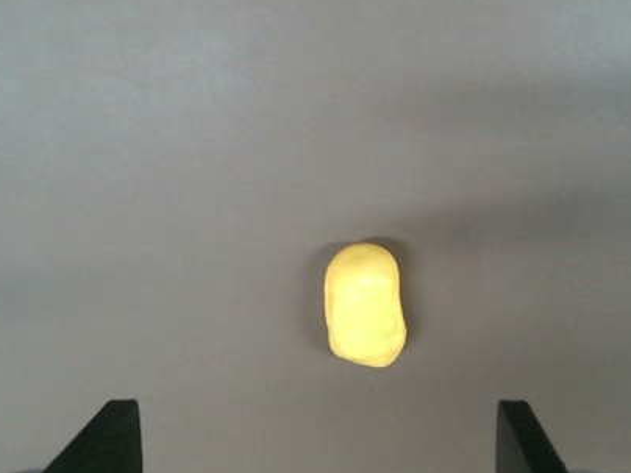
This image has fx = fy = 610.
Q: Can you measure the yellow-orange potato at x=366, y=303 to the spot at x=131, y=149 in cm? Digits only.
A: 20.3
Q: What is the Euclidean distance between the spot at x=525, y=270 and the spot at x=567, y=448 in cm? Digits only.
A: 15.8
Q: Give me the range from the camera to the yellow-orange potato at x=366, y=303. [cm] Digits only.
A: 41.6
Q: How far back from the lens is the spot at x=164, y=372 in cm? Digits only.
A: 48.8
